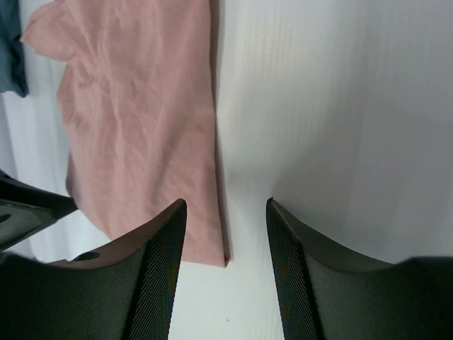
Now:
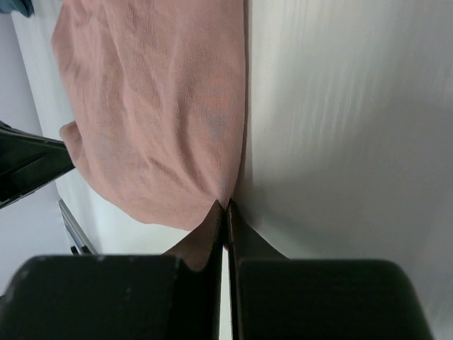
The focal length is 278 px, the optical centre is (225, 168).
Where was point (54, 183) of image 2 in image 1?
[27, 240]
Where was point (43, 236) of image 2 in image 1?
hidden
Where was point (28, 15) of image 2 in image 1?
[23, 96]
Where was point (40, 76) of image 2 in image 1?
[26, 142]
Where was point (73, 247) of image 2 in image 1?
hidden
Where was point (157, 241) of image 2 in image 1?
hidden
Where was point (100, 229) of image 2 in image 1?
hidden
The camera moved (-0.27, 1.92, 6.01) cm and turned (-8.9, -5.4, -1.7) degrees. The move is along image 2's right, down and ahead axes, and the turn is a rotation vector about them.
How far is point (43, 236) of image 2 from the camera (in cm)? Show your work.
Same point in image 1: hidden, so can't triangulate
Estimated depth ≈ 73.0 cm
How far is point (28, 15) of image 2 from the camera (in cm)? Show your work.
Same point in image 1: (23, 96)
Lens distortion: small
Corrected for the turn = (23, 96) rotated by (8.9, 5.4, 1.7) degrees = (54, 48)
Parallax in y = 48 - 15 = 33 px
Pixels from centre = 48 - 168 = -120 px
Depth = (focal length × move down - pixels from centre × move ahead) / parallax = (278 × 1.92 - (-120) × 6.01) / 33 = (533.76 - (-721.2)) / 33 = 1254.96 / 33 = 38.0 cm
